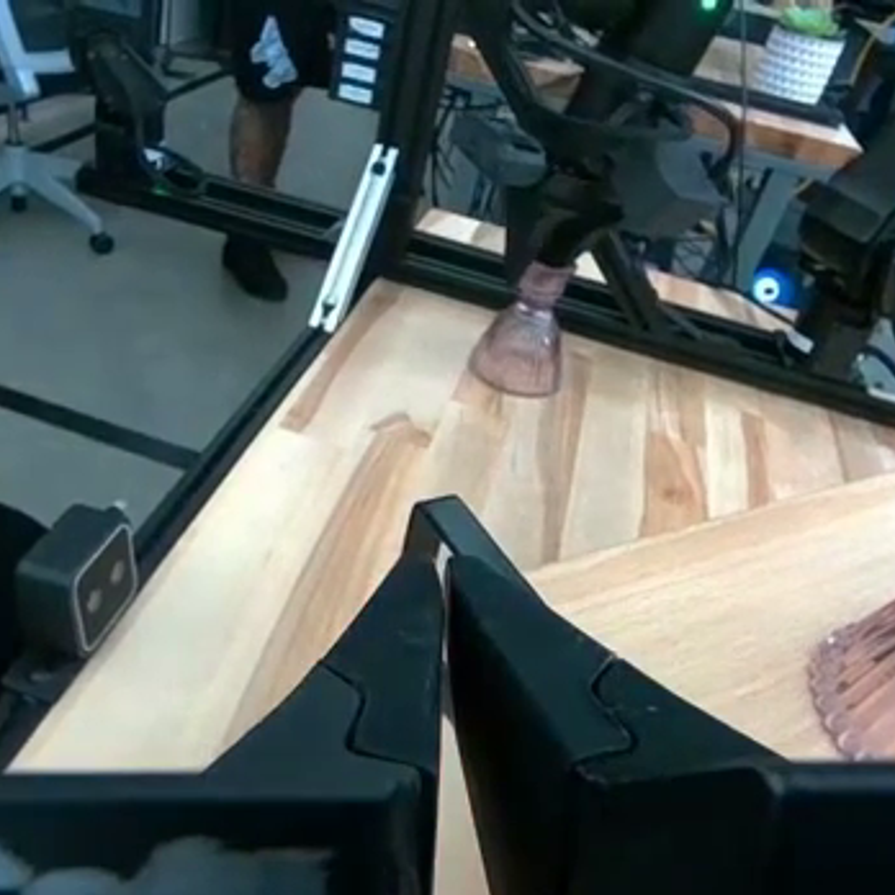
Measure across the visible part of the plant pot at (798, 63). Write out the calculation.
Actual span ≈ 13.5 cm
Edge pixels: (763, 54), (832, 75)
Apparent span = √((832 − 763)² + (75 − 54)²) = 72 px
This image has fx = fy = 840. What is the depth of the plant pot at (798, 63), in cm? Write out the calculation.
Depth = focal length × actual span ÷ apparent span = 840 × 13.5 ÷ 72 = 157.5 cm
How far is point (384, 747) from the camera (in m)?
0.061
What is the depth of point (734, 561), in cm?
25.3
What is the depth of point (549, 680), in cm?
7.2
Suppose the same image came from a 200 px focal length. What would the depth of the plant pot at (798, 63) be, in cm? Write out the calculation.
Depth = focal length × actual span ÷ apparent span = 200 × 13.5 ÷ 72 = 37.5 cm
